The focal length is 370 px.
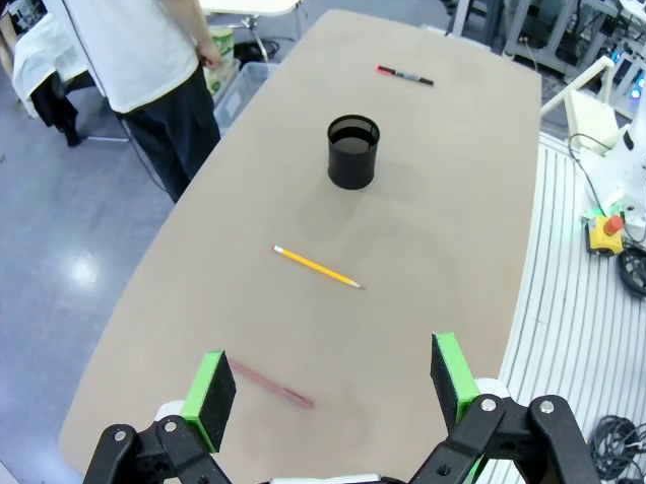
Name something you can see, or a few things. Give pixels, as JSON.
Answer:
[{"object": "pen holder", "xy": [353, 152]}]

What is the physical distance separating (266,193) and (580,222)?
731 millimetres

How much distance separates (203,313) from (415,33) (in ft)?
2.717

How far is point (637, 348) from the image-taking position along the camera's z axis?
0.604m

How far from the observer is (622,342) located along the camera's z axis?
2.018 feet

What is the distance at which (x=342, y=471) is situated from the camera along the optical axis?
0.440m

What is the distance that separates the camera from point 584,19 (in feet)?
5.543

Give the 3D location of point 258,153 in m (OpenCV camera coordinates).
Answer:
(-0.120, -0.165, 0.668)

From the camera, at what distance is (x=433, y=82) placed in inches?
29.11

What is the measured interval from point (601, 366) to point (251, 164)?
33.02 inches

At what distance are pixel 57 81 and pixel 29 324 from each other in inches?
52.84

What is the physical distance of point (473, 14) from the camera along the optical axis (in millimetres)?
2320

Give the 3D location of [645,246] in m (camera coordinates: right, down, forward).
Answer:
(0.836, 0.005, 0.692)

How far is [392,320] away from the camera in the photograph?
532 mm

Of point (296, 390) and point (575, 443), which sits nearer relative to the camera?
point (575, 443)

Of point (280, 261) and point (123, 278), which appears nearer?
point (280, 261)

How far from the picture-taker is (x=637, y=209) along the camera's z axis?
68.7 cm

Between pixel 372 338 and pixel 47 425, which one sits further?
pixel 47 425
